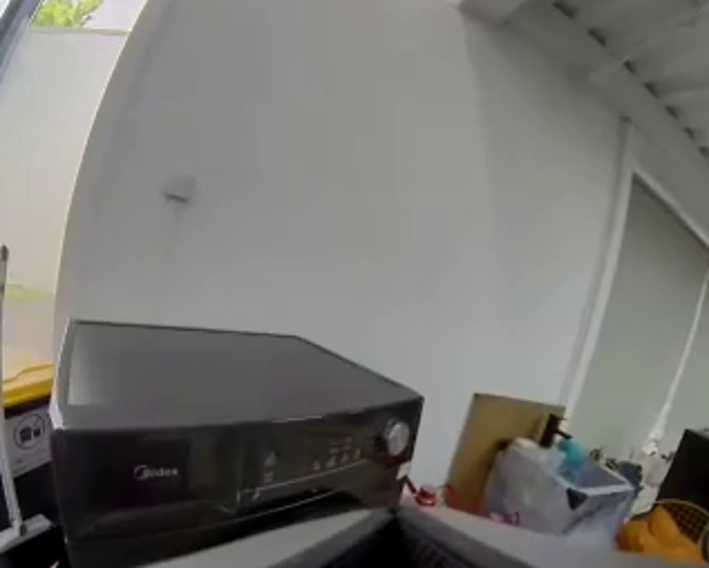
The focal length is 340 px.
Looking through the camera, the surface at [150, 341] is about 59 cm away.
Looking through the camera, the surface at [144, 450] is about 28 cm away.
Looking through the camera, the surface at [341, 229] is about 120 cm away.
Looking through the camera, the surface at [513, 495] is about 116 cm away.
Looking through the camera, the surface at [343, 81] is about 118 cm away.
